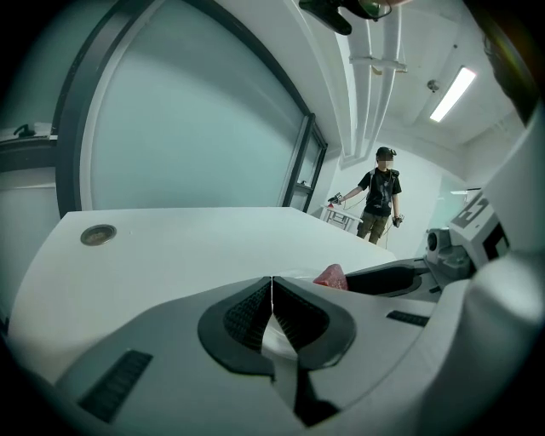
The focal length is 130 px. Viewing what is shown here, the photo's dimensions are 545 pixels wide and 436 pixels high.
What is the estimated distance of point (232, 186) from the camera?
0.896 meters

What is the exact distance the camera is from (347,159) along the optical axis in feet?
8.883

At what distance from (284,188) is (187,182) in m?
1.083

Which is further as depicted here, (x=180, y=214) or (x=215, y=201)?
(x=215, y=201)

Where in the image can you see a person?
[376,200]

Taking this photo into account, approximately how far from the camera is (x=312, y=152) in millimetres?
1816

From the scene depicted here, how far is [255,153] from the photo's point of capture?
3.078ft

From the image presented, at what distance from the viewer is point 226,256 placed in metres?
0.209

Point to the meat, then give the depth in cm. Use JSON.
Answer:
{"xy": [331, 277], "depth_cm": 11.4}

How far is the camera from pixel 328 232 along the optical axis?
0.523m

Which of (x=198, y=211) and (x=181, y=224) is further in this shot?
(x=198, y=211)

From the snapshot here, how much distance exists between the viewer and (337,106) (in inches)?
44.93

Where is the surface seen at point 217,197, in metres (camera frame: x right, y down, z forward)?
(-0.375, -0.131, 0.832)

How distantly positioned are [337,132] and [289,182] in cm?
100.5

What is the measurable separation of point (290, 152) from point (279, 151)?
0.222m

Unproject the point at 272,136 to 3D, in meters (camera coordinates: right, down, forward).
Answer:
(-0.005, -0.695, 1.002)

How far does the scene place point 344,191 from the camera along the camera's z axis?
2870mm

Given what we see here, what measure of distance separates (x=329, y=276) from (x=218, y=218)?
0.970ft

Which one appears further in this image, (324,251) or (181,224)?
(324,251)
